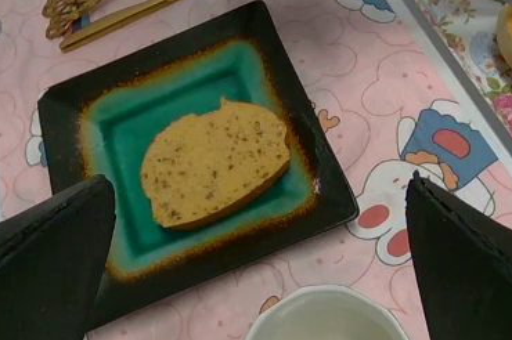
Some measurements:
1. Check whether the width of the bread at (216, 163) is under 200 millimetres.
yes
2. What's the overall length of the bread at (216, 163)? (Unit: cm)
Somewhere around 11.1 centimetres.
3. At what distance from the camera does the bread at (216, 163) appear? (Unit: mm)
Close to 388 millimetres.
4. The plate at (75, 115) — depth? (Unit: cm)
That's 44.4 centimetres.
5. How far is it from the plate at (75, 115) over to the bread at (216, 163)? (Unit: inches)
Close to 5.5 inches.
